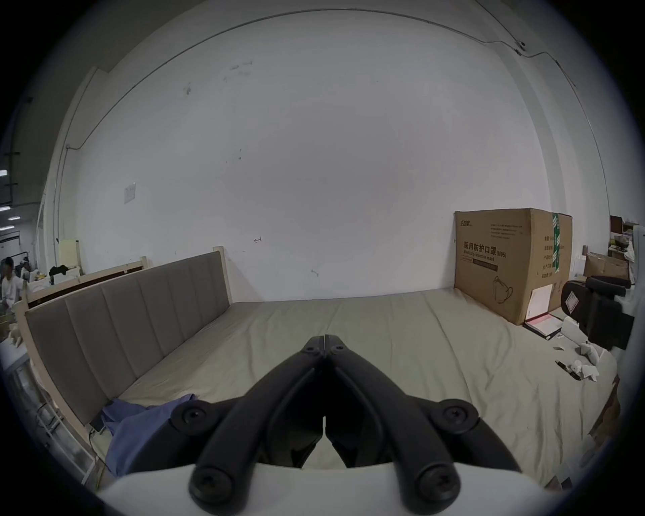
<question>Under 120 centimetres from the camera, the point at x=182, y=299?
(a) Yes (b) No</question>
<answer>a</answer>
<question>Tell me the distance from the viewpoint to the point at x=359, y=243.
(a) 238.6 centimetres (b) 109.4 centimetres (c) 1134.5 centimetres (d) 520.3 centimetres</question>
<answer>b</answer>
<question>Please determine how far apart the point at x=359, y=243 and the point at x=376, y=206 are.
(a) 97.0 centimetres (b) 194.6 centimetres (c) 24.1 centimetres (d) 48.3 centimetres</question>
<answer>c</answer>
